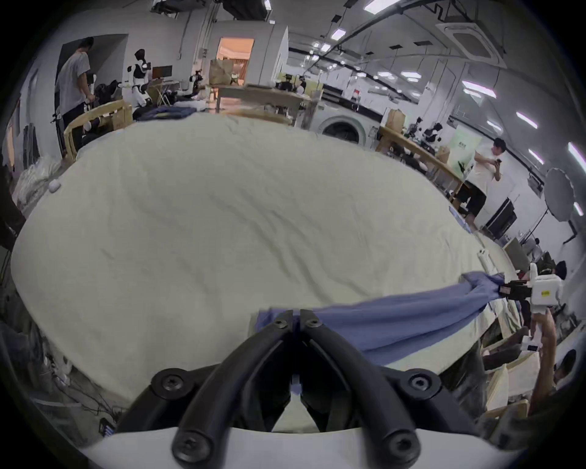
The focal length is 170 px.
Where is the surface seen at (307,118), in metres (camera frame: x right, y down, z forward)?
(0.124, -1.017, 1.290)

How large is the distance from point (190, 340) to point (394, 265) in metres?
0.340

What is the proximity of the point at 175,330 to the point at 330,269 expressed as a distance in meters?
0.214

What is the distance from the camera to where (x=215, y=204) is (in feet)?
0.906

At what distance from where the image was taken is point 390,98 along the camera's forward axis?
15.961 ft

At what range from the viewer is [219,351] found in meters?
0.139

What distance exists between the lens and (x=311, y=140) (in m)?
0.715

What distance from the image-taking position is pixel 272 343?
0.075 meters

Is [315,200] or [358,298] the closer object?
[358,298]

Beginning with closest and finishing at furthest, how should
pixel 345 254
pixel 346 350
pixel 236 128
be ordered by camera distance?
1. pixel 346 350
2. pixel 345 254
3. pixel 236 128

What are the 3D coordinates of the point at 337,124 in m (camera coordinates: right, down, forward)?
(0.369, -0.928, 1.238)

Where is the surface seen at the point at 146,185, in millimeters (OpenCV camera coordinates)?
(-296, -100, 260)

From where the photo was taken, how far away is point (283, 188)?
0.361 m

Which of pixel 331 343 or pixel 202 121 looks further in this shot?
pixel 202 121

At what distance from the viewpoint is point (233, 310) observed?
172 mm

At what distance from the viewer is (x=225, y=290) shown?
18.6 cm

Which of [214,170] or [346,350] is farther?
[214,170]

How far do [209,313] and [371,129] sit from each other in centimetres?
165.8

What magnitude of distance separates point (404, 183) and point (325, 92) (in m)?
0.960

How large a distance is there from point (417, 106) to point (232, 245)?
7.554m

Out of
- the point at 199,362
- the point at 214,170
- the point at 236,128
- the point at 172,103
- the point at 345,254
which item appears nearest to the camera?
the point at 199,362

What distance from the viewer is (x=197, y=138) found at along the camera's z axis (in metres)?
0.453

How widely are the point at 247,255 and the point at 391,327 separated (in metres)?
0.214
